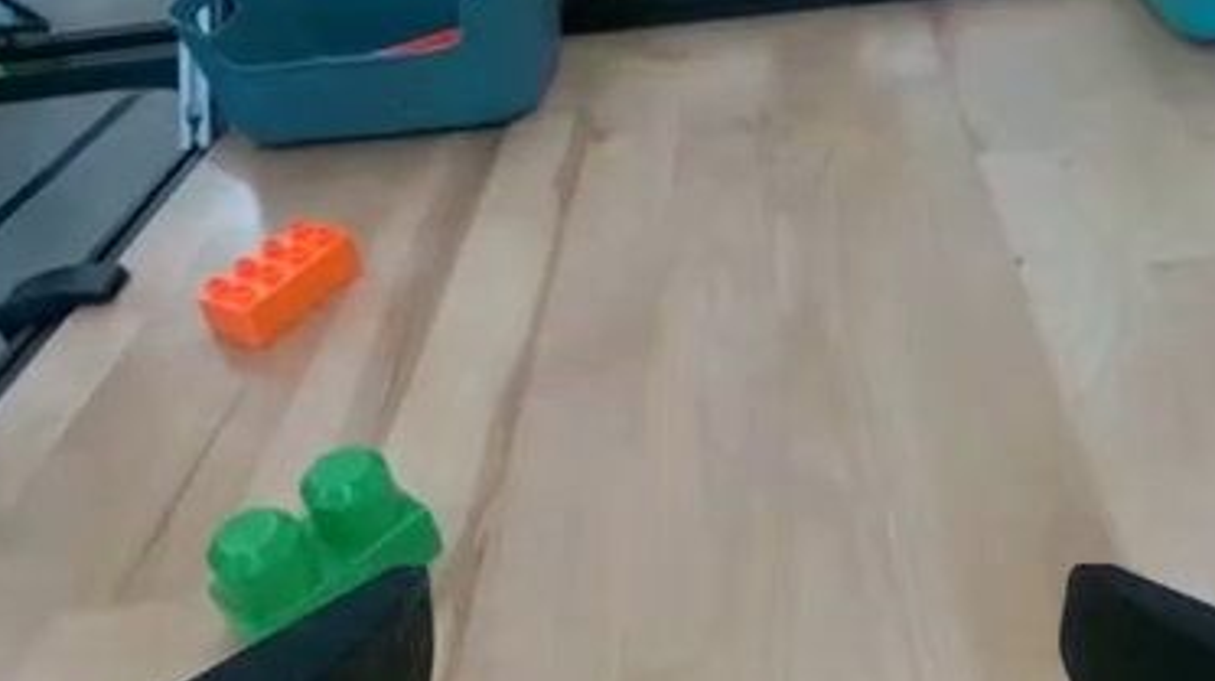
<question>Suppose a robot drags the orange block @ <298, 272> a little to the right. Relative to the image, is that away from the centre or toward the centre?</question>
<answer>toward the centre</answer>
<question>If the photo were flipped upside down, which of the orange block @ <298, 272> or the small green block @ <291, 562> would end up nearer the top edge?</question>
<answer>the small green block</answer>
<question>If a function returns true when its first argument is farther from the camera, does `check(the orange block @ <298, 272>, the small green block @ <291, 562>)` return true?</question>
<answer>yes</answer>
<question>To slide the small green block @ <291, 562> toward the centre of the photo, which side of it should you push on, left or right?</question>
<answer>left</answer>
